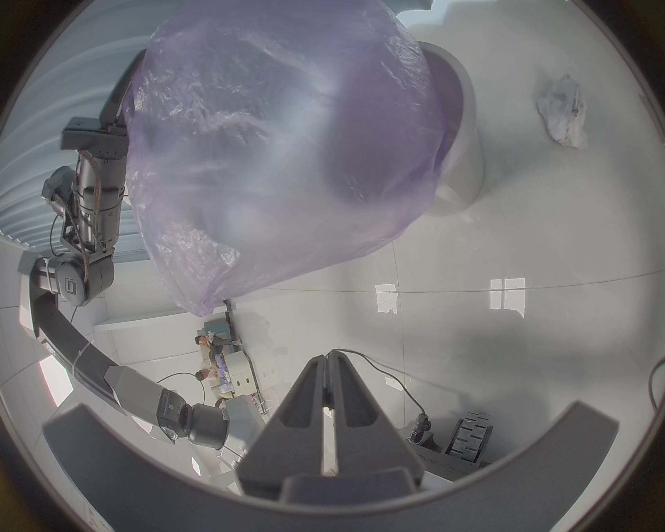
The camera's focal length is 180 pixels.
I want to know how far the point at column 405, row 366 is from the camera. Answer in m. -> 0.428 meters.
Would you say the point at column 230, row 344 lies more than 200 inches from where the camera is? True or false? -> False.
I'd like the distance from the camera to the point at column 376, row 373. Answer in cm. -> 51.5 centimeters.
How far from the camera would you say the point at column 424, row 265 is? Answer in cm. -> 37.4 centimeters.
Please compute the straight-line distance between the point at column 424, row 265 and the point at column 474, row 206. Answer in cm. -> 16.3 centimeters.
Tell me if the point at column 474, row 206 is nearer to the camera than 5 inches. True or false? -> False.
